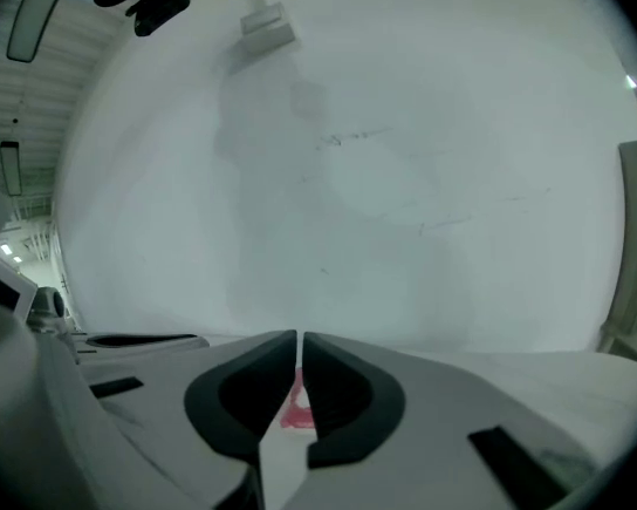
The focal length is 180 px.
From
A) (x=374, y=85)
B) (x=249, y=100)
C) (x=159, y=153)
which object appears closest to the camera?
(x=374, y=85)

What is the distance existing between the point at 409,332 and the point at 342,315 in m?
0.109

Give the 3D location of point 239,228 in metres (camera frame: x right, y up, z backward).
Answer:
(-0.131, 0.044, -0.270)

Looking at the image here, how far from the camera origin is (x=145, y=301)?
0.389 meters

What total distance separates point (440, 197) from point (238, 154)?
0.307m

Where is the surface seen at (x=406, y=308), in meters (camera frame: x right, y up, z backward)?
(0.133, -0.082, -0.251)

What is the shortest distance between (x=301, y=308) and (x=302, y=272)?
63 millimetres

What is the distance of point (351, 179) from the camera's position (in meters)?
0.222

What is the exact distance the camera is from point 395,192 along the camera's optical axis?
0.711 feet

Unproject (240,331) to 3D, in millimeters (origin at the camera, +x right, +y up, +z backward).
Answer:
(-153, -156, -321)

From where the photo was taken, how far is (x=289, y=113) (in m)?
0.206

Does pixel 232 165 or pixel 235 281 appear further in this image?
pixel 235 281

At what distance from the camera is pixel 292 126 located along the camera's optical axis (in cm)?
21.2

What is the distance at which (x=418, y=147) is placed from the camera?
19.4 cm

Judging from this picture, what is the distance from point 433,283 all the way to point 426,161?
169mm

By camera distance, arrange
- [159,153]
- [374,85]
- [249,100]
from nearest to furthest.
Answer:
1. [374,85]
2. [249,100]
3. [159,153]

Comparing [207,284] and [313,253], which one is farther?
[207,284]

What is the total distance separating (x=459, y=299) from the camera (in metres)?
0.230

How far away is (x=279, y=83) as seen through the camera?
0.192m

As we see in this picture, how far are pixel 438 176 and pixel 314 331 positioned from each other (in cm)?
29.7

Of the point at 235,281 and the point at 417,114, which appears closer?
the point at 417,114

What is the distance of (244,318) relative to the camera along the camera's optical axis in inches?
12.31

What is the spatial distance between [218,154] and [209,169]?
0.107ft
